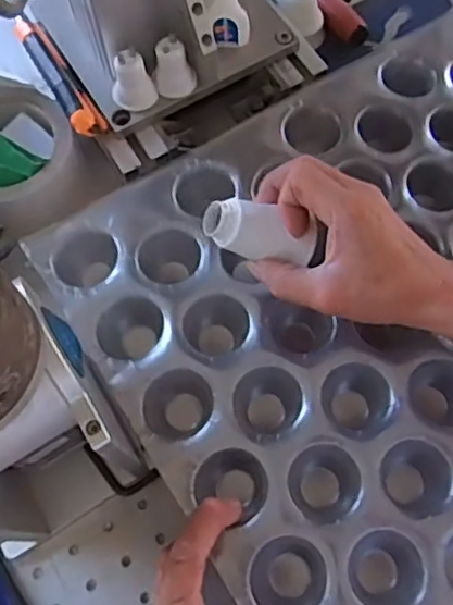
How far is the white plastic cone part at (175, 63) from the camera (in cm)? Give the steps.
Edges: (160, 39), (183, 98)
Physical size ≈ 4.7 cm
Size in the image = √((183 - 160)² + (98 - 39)²) = 63 px
Focal length ≈ 670 px
Depth = focal length · physical size / size in the image = 670 · 4.7 / 63 = 50.0 cm
